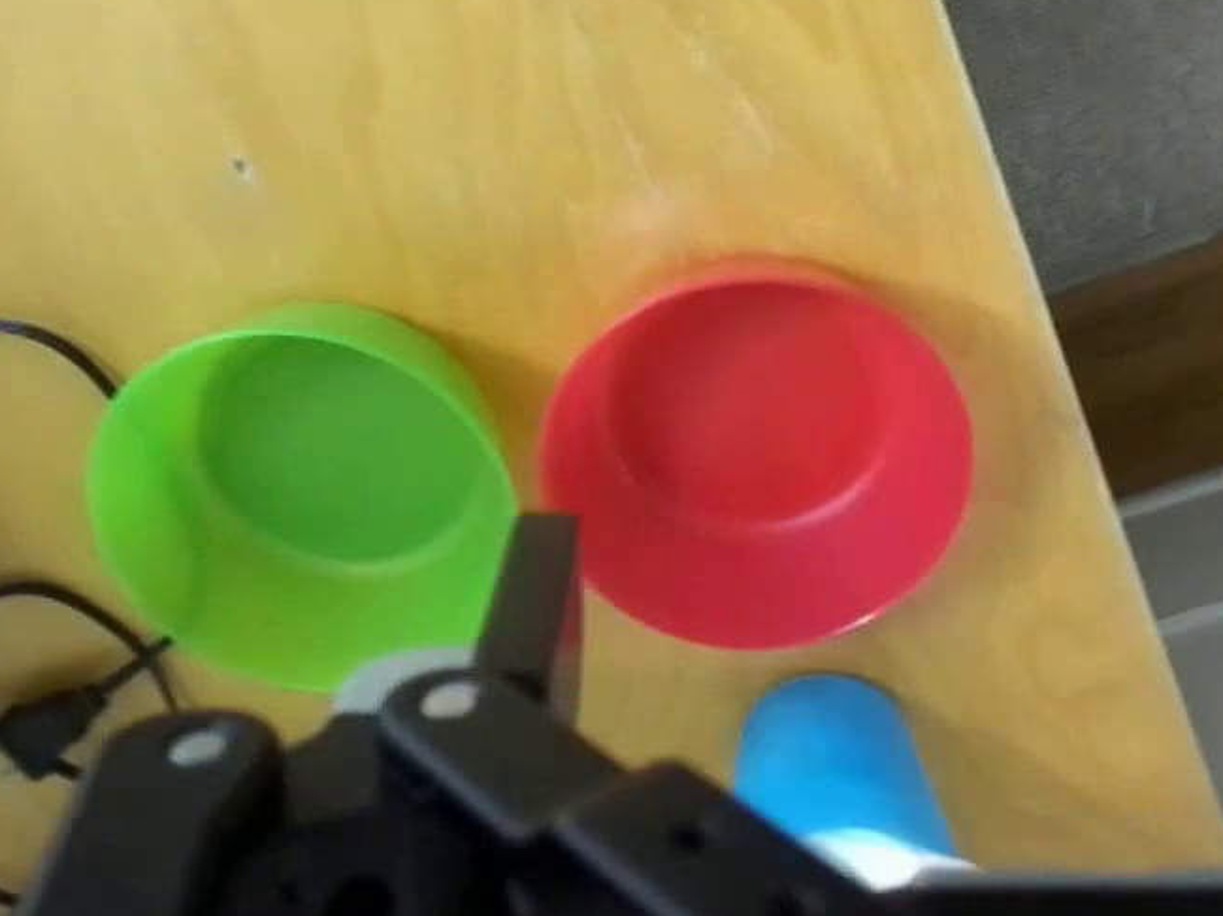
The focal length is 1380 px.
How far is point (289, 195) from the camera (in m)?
0.388
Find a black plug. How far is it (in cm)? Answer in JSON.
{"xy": [49, 719], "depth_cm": 45.6}
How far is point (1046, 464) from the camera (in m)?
0.428
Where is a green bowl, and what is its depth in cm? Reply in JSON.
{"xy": [302, 492], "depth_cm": 43.4}
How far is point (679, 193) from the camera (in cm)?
38.7
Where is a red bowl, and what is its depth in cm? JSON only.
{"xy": [754, 426], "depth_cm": 41.9}
